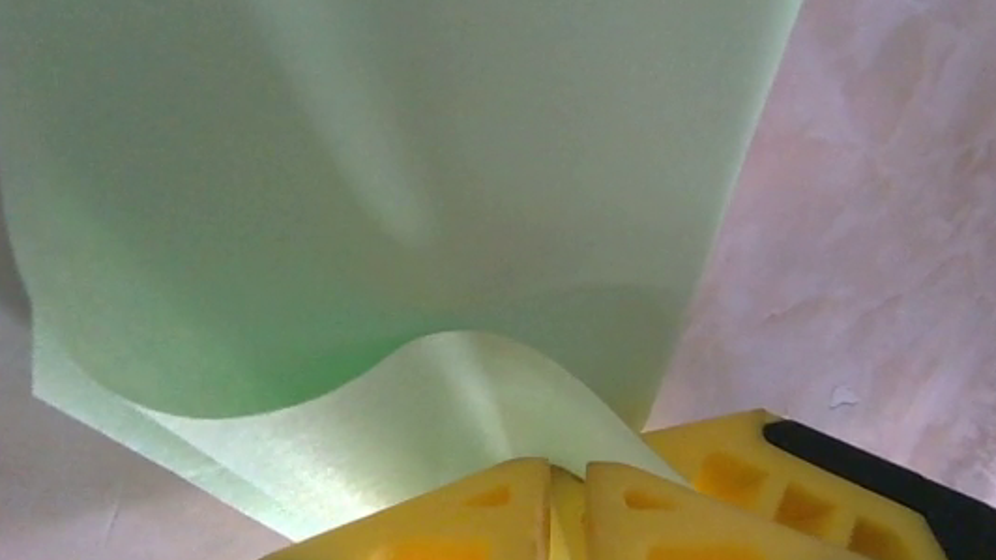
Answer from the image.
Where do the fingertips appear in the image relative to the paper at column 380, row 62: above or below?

Below.

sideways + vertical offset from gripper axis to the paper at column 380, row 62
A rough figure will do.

2 centimeters to the left and 5 centimeters up.

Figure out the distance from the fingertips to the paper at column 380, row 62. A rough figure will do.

Approximately 6 centimeters.

